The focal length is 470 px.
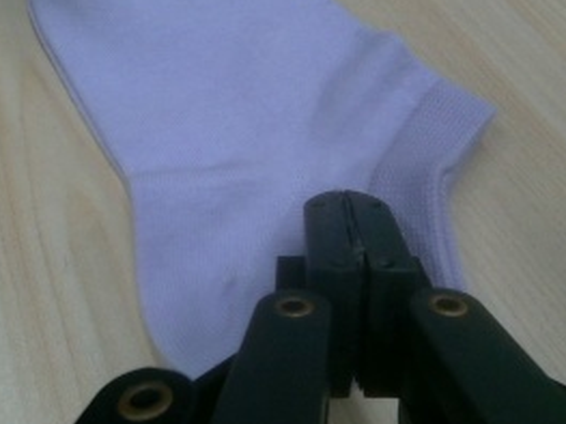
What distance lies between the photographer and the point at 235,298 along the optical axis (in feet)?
0.307

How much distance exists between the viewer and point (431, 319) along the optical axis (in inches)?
2.51

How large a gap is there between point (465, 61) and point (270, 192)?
0.081m

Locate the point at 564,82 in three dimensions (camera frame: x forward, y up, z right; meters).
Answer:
(0.134, 0.038, 0.084)

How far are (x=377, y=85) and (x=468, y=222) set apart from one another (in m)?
0.043

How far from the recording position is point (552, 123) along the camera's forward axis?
0.129 m

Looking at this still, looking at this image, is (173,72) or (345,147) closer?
(345,147)

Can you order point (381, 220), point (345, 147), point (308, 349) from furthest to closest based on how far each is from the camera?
point (345, 147) > point (381, 220) > point (308, 349)

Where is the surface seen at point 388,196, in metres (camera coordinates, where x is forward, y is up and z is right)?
(0.100, 0.003, 0.023)

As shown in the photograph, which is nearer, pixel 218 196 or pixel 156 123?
pixel 218 196

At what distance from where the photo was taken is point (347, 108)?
117mm

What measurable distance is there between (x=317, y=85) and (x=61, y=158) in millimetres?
75

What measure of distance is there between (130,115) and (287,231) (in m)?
0.066

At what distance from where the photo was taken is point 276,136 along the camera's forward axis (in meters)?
0.115

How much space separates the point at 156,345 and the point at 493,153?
0.324 ft

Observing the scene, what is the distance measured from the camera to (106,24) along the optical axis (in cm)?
14.3

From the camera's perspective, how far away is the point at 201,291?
0.096 m

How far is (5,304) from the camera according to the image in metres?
0.116

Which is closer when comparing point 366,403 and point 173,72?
point 366,403

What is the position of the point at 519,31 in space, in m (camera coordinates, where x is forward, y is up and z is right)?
(0.143, 0.057, 0.075)

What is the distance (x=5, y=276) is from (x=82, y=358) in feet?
0.099

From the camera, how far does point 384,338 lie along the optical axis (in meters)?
0.072

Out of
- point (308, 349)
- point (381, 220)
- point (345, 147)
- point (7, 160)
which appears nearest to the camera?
point (308, 349)
